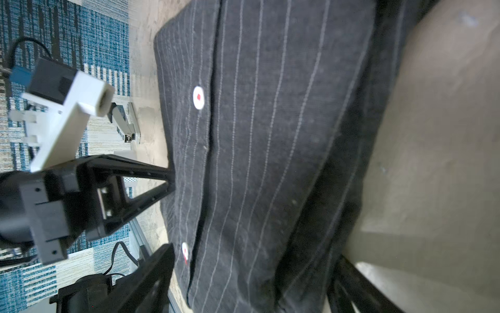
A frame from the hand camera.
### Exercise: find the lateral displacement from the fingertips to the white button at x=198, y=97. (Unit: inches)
left 1.2 in

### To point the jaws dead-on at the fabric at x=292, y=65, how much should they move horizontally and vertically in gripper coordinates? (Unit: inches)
right 0.8 in / up 3.4 in

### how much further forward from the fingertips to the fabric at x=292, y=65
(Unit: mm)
about 14 mm

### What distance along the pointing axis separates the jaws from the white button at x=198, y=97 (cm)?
about 6.0 cm

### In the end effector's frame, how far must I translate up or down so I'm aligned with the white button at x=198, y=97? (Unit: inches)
up 2.6 in

